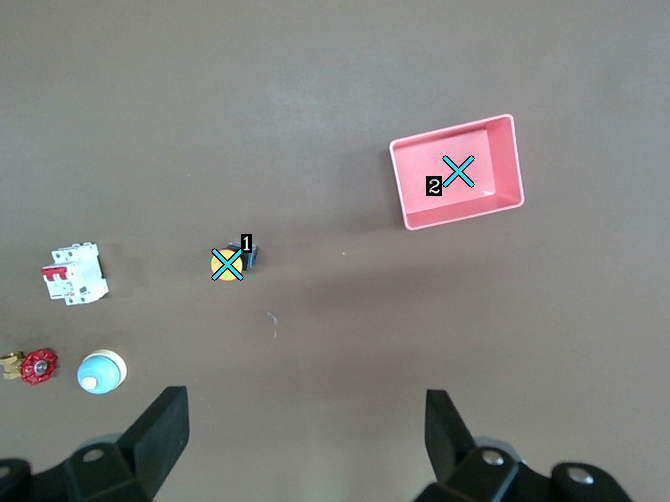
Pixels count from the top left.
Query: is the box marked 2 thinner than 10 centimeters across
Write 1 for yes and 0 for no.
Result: 0
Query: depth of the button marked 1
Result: Approx. 49.8 centimeters.
